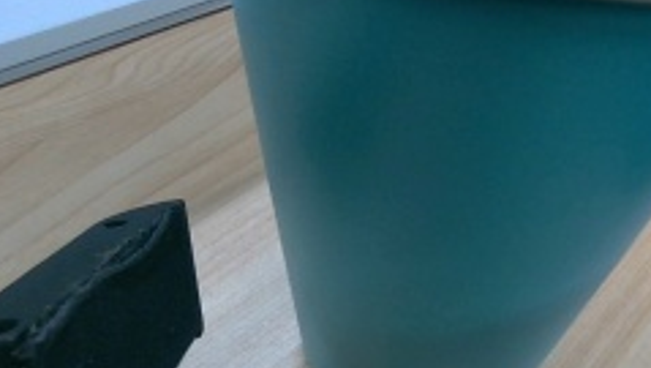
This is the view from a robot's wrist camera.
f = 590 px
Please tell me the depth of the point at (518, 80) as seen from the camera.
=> 61 millimeters
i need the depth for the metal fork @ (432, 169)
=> I can't tell, because I don't see any metal fork.
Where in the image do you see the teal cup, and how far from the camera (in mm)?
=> (488, 173), 71 millimeters
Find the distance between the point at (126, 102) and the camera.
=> 222 millimeters
